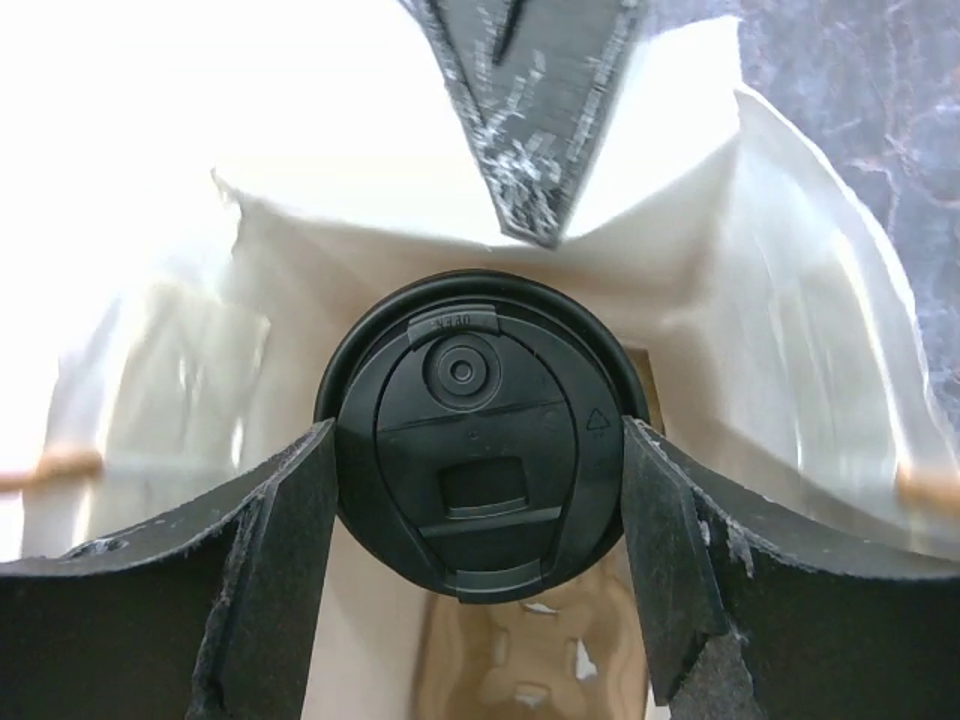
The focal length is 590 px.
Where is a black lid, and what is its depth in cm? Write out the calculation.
Location: (477, 393)
Edge pixels: (442, 591), (511, 276)
Span in pixels = sqrt((511 - 442)^2 + (591 - 276)^2) = 322 px
Actual span: about 7.9 cm
Depth = focal length * actual span / span in pixels = 590 * 7.9 / 322 = 14.5 cm
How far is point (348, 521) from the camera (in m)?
0.145
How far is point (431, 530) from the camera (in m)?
0.144
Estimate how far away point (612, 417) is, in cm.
14.7
